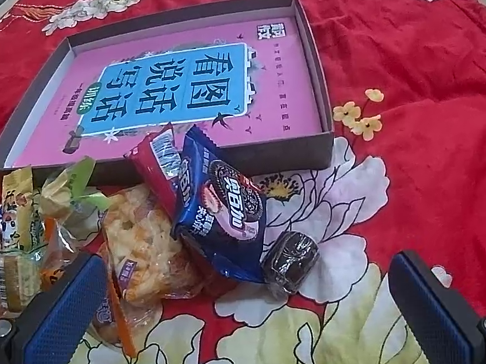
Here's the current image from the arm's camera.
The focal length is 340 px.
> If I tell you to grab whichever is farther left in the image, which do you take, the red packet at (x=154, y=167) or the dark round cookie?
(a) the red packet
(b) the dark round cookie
a
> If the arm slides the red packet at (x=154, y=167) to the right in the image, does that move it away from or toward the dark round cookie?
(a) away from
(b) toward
b
